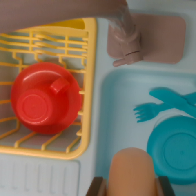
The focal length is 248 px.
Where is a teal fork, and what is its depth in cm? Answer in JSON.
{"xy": [150, 110], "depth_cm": 35.5}
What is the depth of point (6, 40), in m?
0.331
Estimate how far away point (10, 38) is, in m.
0.335
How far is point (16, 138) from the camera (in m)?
0.329
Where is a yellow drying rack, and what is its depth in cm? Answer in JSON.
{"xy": [87, 61], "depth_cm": 28.8}
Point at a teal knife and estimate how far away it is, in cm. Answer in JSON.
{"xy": [183, 106], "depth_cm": 35.0}
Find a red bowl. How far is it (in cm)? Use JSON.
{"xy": [45, 98], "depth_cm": 31.1}
